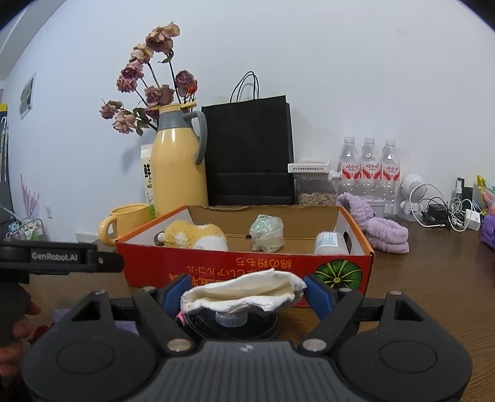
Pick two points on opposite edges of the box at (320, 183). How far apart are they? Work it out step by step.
Physical span ≈ 11.0 cm
Opposite edges: (294, 182), (338, 184)
Apparent span = √((338 − 294)² + (184 − 182)²) = 44 px
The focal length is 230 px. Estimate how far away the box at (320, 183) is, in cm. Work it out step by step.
Distance from the camera = focal length × physical span / apparent span = 230 × 11.0 / 44 = 57.5 cm
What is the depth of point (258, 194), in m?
0.609
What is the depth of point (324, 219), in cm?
43.2
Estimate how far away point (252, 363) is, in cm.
4.9
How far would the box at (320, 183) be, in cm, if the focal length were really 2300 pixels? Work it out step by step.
Distance from the camera = focal length × physical span / apparent span = 2300 × 11.0 / 44 = 575.0 cm
